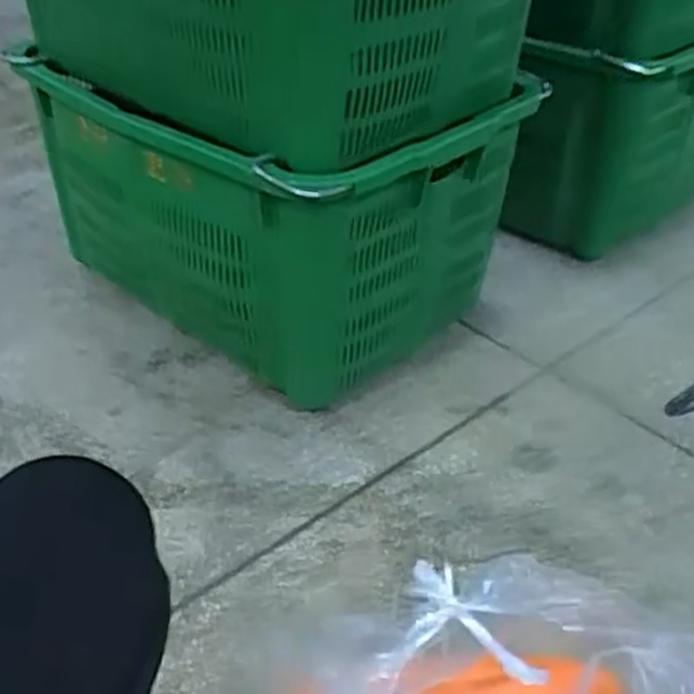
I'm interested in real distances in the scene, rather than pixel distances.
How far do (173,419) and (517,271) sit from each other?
0.689 meters

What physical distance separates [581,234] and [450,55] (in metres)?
0.664

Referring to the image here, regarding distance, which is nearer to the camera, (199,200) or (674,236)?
(199,200)

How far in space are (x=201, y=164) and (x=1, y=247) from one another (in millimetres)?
711

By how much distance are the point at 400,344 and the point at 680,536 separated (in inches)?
16.10

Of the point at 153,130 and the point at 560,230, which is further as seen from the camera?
the point at 560,230

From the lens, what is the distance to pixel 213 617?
0.868m

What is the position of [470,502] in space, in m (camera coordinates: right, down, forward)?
(0.146, 0.185, 1.012)

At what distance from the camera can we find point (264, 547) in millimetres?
941

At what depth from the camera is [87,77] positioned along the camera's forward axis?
3.936ft

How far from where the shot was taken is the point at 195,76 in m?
0.996

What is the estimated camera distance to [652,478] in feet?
3.432

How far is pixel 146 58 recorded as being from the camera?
103.0cm

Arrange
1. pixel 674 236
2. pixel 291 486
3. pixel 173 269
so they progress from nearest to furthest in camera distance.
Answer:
1. pixel 291 486
2. pixel 173 269
3. pixel 674 236

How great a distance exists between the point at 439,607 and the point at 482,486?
49.4 centimetres

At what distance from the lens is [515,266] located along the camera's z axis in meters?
1.500

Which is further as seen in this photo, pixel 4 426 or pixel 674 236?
pixel 674 236

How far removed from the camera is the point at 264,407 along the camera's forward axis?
3.738 ft

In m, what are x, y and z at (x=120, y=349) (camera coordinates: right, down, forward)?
(-0.347, 0.003, 1.264)

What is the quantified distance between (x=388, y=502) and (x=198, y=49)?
57.7cm

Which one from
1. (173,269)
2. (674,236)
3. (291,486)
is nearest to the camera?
(291,486)

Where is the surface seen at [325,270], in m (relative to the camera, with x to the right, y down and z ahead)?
(-0.026, -0.091, 0.993)

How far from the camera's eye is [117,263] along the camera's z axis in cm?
128.5
